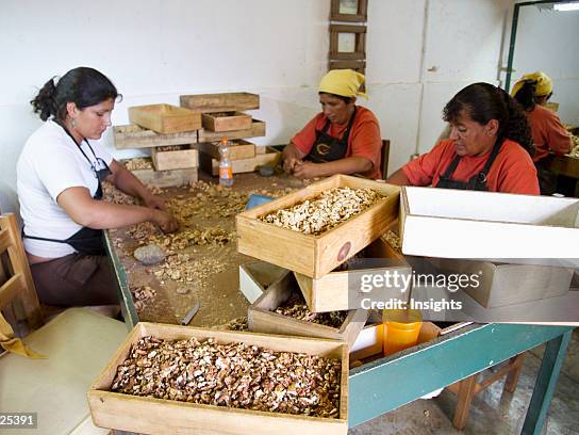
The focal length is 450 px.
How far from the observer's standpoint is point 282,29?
3.89 metres

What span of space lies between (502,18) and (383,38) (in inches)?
66.4

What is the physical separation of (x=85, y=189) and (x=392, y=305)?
160 cm

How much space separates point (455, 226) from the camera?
4.17ft

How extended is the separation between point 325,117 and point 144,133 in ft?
4.55

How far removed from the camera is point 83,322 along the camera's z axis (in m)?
2.17

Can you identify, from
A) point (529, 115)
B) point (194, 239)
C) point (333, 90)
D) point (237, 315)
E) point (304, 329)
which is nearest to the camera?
point (304, 329)

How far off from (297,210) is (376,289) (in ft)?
1.16

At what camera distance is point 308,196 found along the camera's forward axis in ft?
5.42

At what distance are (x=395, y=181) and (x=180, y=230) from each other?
4.24 feet

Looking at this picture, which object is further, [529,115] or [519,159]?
[529,115]

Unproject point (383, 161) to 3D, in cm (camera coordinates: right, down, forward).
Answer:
(82, -49, 396)

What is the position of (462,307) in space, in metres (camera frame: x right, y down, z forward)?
(0.57, 0.30, 1.49)

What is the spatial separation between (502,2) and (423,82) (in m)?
1.35

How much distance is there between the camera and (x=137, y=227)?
2.39m

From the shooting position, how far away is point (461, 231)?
128cm

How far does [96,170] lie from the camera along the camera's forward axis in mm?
2607

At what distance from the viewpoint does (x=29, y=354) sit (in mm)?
1895

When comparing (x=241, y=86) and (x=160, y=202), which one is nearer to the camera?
(x=160, y=202)

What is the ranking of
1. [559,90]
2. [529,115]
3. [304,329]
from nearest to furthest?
[304,329] < [529,115] < [559,90]

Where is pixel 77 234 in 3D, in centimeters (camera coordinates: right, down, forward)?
(-114, 9, 245)

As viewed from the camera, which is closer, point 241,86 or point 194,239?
point 194,239

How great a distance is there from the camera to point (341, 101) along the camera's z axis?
3.23 m
